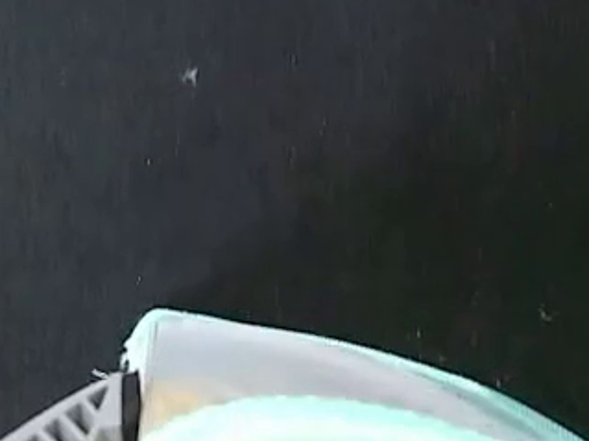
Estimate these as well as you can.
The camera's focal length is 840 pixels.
[request] how far between the spot at (x=60, y=47) and the spot at (x=488, y=124)
Report lengths in centimetres. A rough figure will do.
[reply] 9
[request] Has the spot at (x=438, y=229) got more than 30 cm of space between it and the camera? Answer yes or no.
[reply] No.
[request] For this image, determine the depth of the spot at (x=60, y=47). Report lengths in centimetres. A rough figure will do.
[reply] 17
